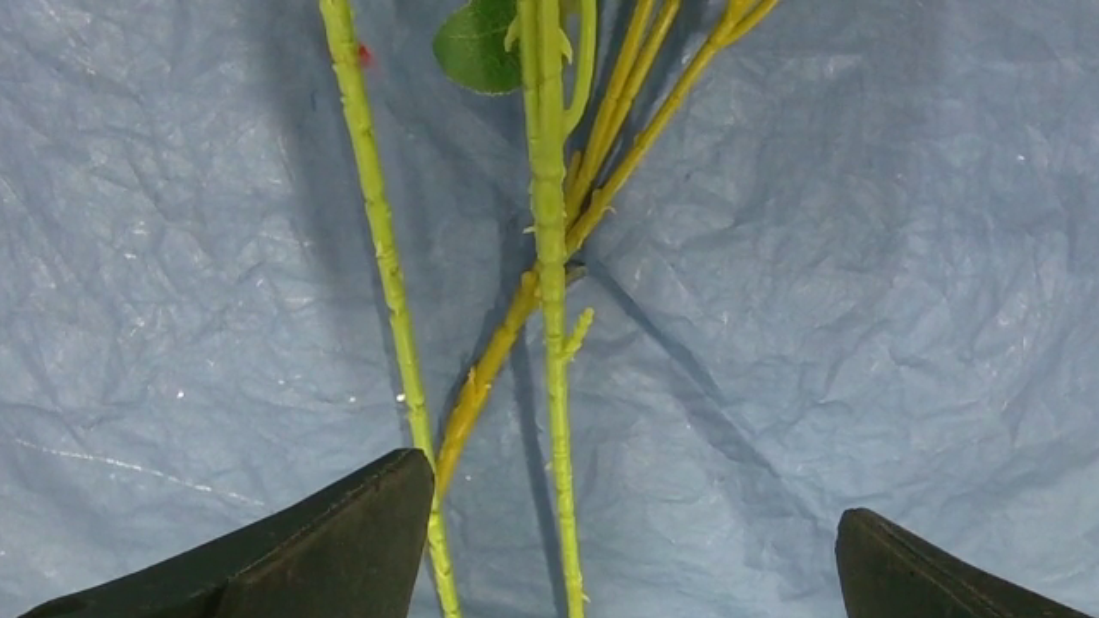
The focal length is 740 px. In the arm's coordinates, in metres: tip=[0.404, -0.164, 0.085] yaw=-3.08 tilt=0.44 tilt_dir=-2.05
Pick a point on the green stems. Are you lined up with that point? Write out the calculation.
Green stems: at (550, 344)
Spot straight below the gripper: (572, 383)
Error right in the image ≈ -0.006 m
Error up in the image ≈ 0.013 m
Image right, in the arm's axes = (cos(yaw), sin(yaw)) = (cos(-3.08), sin(-3.08)) = (-0.998, -0.062)
Image up, in the arm's axes = (-sin(yaw), cos(yaw)) = (0.062, -0.998)
Move = error right × image right + error up × image up = -0.006 × (-0.998, -0.062) + 0.013 × (0.062, -0.998) = (0.007, -0.013) m
New position = tip + move = (0.404, -0.164) + (0.007, -0.013) = (0.411, -0.177) m
Distance to move = √(0.007² + (-0.013)²) = 0.015 m
Lined up (within 0.02 m)? 0.015 < 0.02, so yes
